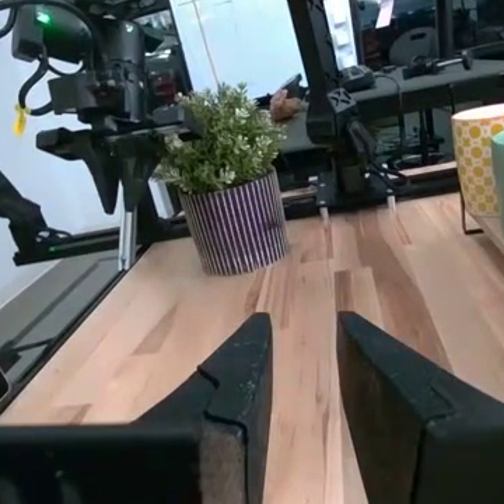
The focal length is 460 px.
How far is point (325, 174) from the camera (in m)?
0.879
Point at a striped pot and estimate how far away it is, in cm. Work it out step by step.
Position in the image: (235, 216)
Edges: (193, 237), (283, 216)
Apparent size = sqrt((283 - 193)**2 + (237 - 216)**2) = 92 px
True size ~ 12.3 cm
Depth = focal length * true size / apparent size = 460 * 12.3 / 92 = 61.5 cm
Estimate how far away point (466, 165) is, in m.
0.480
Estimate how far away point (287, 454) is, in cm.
30.8
